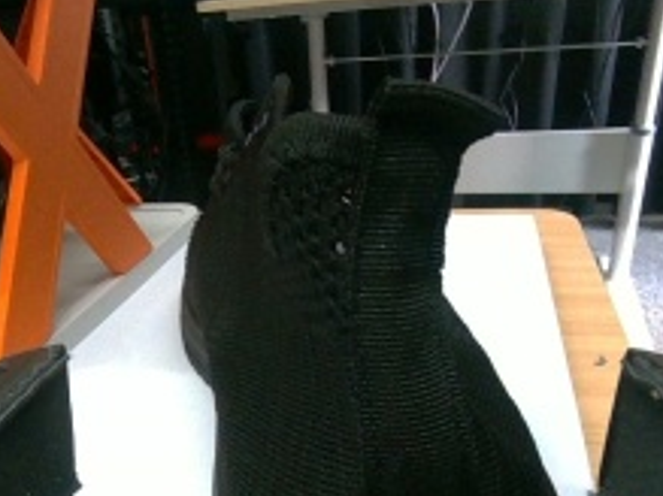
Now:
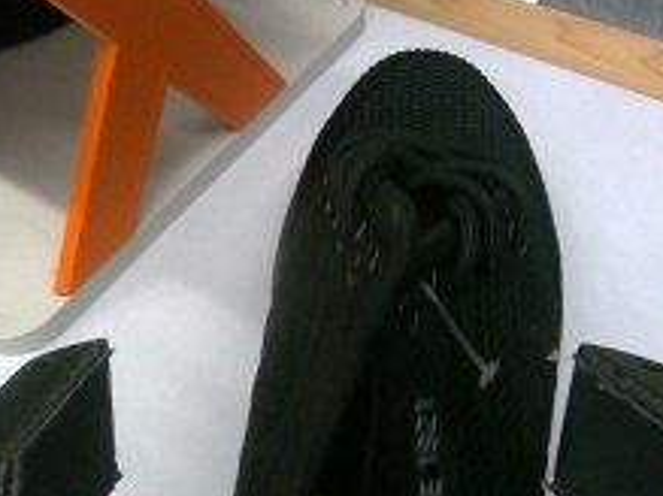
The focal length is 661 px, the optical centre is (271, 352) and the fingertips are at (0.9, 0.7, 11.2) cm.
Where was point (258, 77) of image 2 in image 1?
[132, 231]
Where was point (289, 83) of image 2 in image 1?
[155, 248]
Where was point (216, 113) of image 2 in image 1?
[104, 256]
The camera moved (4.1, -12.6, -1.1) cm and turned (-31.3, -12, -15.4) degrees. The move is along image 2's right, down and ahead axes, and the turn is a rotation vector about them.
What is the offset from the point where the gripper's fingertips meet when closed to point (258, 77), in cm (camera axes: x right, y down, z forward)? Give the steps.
In image 1: (132, 231)
Lens distortion: small
With the camera's turn undone = (132, 231) rotated by (31.3, 12, 15.4) degrees = (361, -252)
Shift in y = -252 - 77 = -329 px
Pixels from centre = -252 - 352 = -604 px
Depth = (focal length * move down - pixels from centre * move ahead) / shift = (661 * (-12.6) - (-604) * (-1.1)) / (-329) = (-8328.6 - 664.4) / (-329) = -8993 / (-329) = 27.3 cm
Right of the camera = (x - centre x) * depth / focal length = (258 - 271) * 27.3 / 661 = -0.5 cm
Down from the camera = (y - centre y) * depth / focal length = (77 - 352) * 27.3 / 661 = -11.4 cm
Offset = (right, down, depth) - fingertips = (-0.5, -11.4, 27.3) - (0.9, 0.7, 11.2) = (-1.4, -12.1, 16.1) cm
Between the fingers? no
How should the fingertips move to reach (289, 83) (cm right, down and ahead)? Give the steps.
In image 1: (155, 248)
Lens distortion: small
With the camera's turn undone = (155, 248) rotated by (31.3, 12, 15.4) degrees = (383, -217)
Shift in y = -217 - 83 = -300 px
Pixels from centre = -217 - 352 = -569 px
Depth = (focal length * move down - pixels from centre * move ahead) / shift = (661 * (-12.6) - (-569) * (-1.1)) / (-300) = (-8328.6 - 625.9) / (-300) = -8954.5 / (-300) = 29.8 cm
Right of the camera = (x - centre x) * depth / focal length = (289 - 271) * 29.8 / 661 = 0.8 cm
Down from the camera = (y - centre y) * depth / focal length = (83 - 352) * 29.8 / 661 = -12.1 cm
Offset = (right, down, depth) - fingertips = (0.8, -12.1, 29.8) - (0.9, 0.7, 11.2) = (-0.1, -12.8, 18.6) cm
Between the fingers? no
